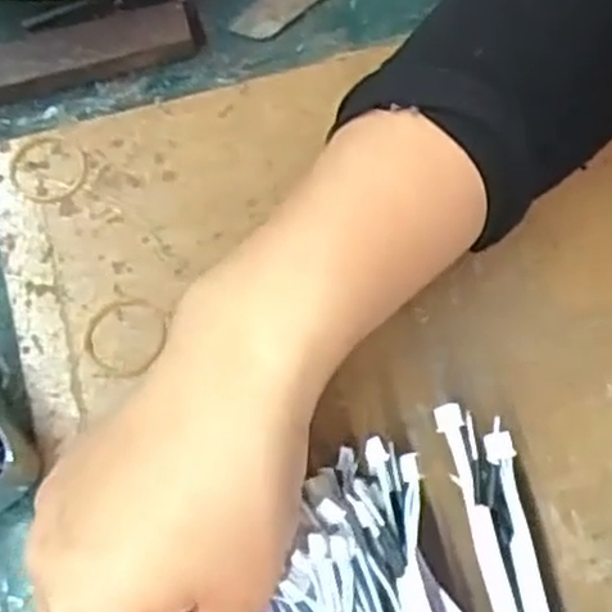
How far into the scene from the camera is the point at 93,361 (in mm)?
335

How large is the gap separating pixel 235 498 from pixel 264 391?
0.03 meters

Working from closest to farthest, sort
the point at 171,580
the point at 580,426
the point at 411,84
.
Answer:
the point at 171,580 → the point at 411,84 → the point at 580,426

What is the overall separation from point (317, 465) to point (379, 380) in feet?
0.12

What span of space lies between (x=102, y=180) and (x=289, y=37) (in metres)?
0.10

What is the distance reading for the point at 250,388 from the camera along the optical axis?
248 mm

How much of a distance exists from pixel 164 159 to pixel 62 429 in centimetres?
11.0

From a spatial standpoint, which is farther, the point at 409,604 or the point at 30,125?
the point at 30,125

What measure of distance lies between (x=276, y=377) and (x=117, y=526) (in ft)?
0.19

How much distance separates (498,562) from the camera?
0.29 m

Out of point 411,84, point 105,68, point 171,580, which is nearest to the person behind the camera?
point 171,580

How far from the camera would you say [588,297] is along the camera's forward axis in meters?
0.34

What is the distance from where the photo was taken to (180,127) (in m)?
0.36

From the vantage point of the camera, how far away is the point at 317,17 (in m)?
0.37

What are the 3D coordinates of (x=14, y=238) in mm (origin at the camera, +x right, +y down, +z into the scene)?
(-113, -27, 349)

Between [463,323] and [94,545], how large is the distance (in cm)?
15.7

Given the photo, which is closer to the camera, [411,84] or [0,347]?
[411,84]

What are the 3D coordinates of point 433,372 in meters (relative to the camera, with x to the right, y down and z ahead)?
(0.047, 0.025, 0.328)

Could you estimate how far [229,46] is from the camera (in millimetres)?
372

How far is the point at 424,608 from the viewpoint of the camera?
11.17 inches

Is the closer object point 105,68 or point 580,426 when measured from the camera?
point 580,426

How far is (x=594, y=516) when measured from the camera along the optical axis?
0.32m

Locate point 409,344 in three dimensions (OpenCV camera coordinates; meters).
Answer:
(0.039, 0.014, 0.329)
